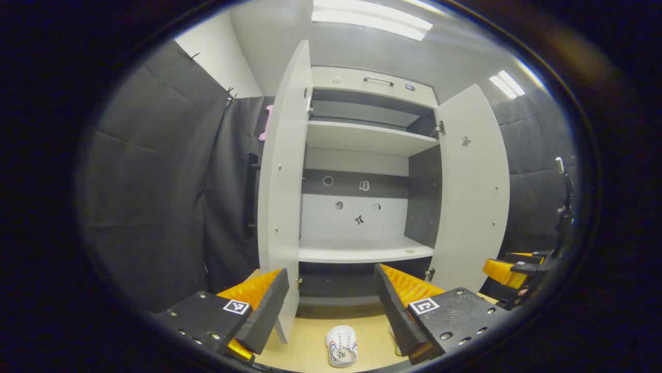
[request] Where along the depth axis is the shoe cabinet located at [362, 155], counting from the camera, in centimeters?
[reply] 77.9
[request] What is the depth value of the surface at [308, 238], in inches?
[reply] 26.3
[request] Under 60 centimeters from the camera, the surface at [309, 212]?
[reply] Nope
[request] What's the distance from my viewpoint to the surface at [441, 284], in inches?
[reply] 15.2
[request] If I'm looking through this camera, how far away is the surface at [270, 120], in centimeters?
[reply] 20.7
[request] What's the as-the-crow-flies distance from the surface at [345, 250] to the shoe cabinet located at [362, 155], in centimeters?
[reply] 50.4
